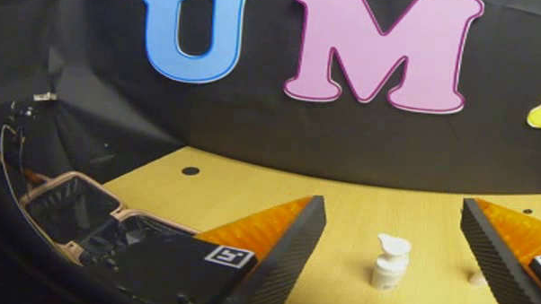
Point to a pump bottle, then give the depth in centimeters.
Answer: [389, 262], 32 cm
